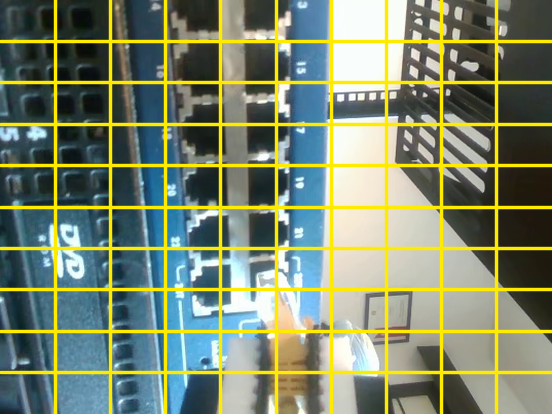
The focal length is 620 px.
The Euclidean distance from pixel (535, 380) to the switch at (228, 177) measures 4.66 m.
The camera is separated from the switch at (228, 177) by 0.15 m.
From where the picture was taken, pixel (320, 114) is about 0.15 m away.
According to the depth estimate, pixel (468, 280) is 4.56 m from the camera.
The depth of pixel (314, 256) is 0.16 m.
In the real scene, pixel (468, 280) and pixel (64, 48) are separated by 4.70 m, point to point.
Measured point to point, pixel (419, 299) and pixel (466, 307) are 0.39 m apart.
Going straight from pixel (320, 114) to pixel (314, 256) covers 0.04 m.
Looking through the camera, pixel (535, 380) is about 4.28 m away.
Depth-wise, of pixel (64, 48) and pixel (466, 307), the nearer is pixel (64, 48).
